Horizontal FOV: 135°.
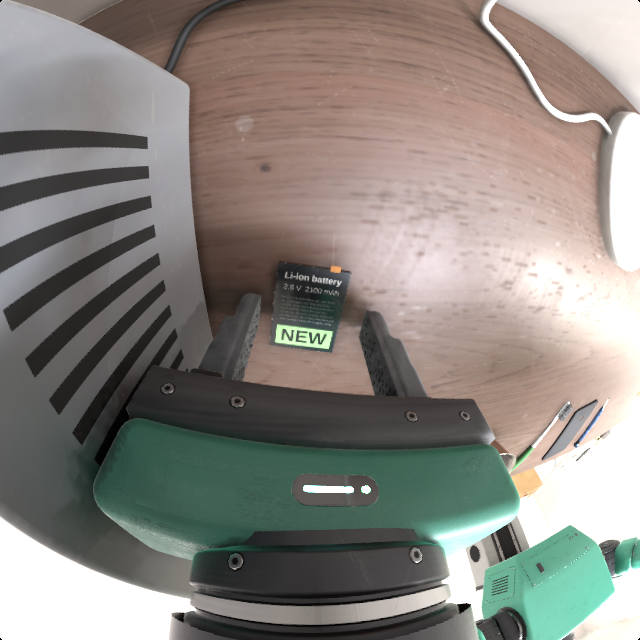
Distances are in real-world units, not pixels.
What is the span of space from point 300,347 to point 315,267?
0.189 ft

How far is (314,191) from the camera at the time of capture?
0.138 meters

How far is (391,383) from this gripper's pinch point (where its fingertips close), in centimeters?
7.1

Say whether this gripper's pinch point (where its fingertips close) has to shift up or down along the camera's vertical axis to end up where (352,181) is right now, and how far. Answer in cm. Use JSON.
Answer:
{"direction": "up", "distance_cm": 7.4}

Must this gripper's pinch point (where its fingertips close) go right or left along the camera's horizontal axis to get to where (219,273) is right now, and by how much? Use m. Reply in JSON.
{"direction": "left", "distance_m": 0.058}

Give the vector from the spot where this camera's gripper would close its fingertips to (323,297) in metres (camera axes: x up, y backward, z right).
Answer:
(0.012, -0.002, 0.007)

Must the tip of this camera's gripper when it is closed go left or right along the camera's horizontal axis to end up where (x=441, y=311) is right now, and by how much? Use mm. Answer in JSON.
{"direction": "right", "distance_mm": 91}

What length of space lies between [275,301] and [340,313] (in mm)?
42

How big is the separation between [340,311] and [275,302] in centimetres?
4.1

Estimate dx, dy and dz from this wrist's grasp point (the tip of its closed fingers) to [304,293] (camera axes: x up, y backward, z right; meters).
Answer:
(0.014, 0.000, -0.005)

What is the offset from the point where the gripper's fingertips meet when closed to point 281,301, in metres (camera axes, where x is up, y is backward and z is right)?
(0.009, -0.002, -0.019)

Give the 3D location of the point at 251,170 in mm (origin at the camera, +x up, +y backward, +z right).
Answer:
(82, -130, -37)

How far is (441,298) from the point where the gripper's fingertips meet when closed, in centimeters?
9.0

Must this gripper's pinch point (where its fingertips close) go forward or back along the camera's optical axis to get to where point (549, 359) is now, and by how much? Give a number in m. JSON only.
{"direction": "forward", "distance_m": 0.049}

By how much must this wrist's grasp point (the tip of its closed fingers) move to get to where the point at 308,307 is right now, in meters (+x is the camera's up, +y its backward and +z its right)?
(0.006, -0.005, -0.002)

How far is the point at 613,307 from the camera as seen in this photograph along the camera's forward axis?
0.186 meters

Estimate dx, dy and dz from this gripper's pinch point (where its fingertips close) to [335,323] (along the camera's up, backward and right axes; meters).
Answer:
(-0.004, -0.012, 0.015)

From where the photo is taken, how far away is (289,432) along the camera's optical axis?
2.50 inches

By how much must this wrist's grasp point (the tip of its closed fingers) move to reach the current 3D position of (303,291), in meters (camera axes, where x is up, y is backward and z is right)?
(0.015, 0.001, -0.005)

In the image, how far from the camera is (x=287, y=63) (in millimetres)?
99
